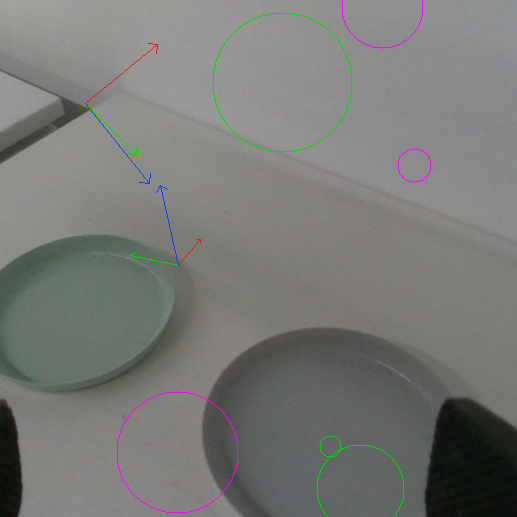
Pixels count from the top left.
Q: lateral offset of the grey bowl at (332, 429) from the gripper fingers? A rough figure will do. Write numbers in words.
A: ten centimetres to the right
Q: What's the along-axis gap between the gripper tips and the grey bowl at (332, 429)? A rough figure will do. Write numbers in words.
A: thirty-four centimetres
